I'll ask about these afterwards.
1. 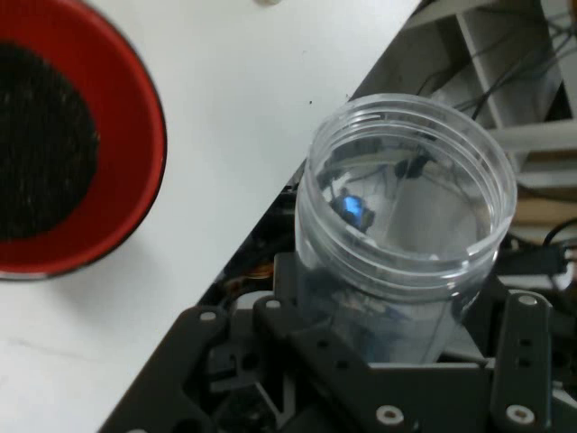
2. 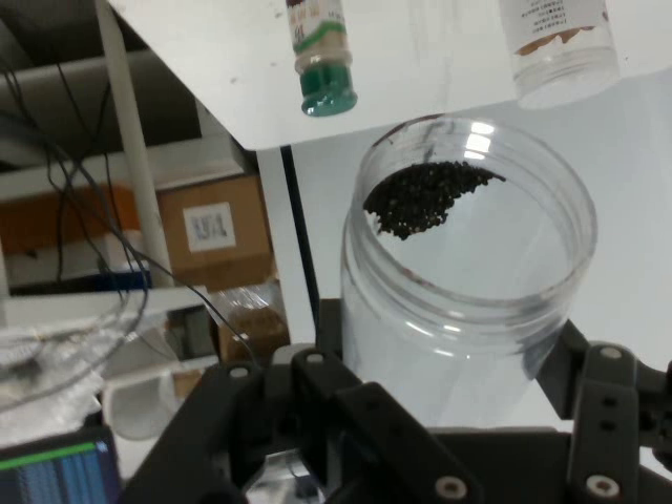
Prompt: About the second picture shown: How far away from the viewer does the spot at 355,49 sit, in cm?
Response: 58.9 centimetres.

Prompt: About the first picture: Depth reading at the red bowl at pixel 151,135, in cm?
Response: 32.5 centimetres.

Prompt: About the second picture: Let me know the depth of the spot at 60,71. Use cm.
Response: 123.7 centimetres.

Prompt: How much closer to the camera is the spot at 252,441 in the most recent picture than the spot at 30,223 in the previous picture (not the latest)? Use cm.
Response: 17.4 centimetres.

